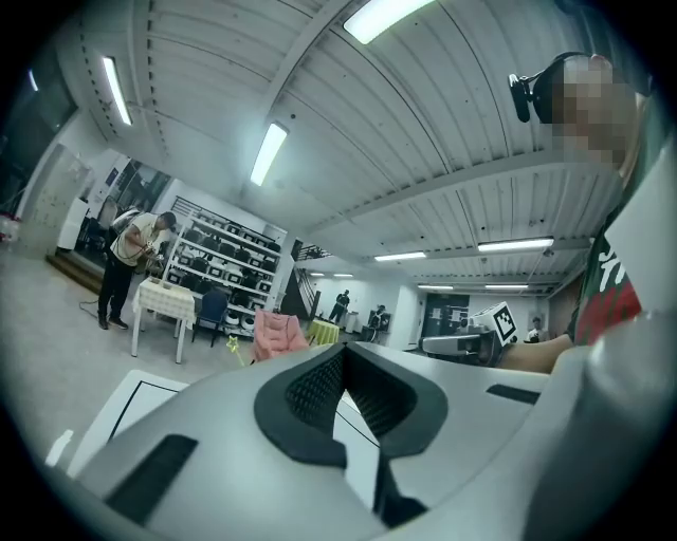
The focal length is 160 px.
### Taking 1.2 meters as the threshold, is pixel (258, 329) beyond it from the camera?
yep

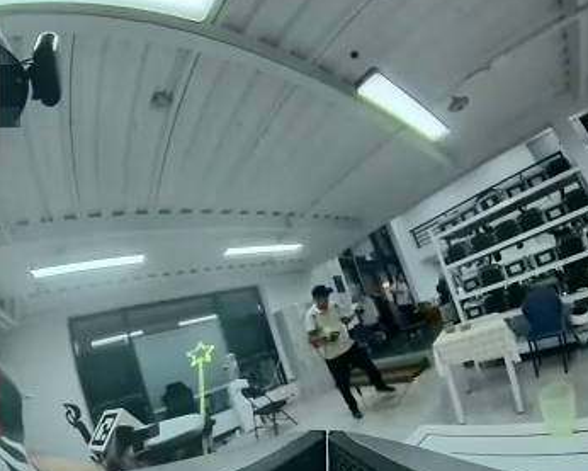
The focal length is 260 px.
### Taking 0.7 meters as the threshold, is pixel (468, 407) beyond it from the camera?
yep

